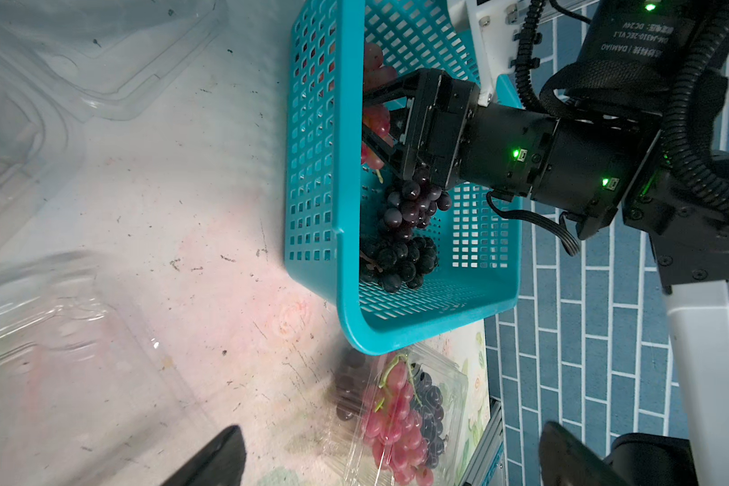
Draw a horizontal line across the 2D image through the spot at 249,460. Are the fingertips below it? no
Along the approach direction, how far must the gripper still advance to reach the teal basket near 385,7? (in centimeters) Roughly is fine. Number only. 24
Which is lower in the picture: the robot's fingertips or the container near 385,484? the container near 385,484
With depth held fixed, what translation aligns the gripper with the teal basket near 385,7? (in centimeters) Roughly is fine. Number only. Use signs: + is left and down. 1, -15
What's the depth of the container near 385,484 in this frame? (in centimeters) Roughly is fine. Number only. 27
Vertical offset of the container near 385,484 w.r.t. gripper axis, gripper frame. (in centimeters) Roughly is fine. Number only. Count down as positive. 21
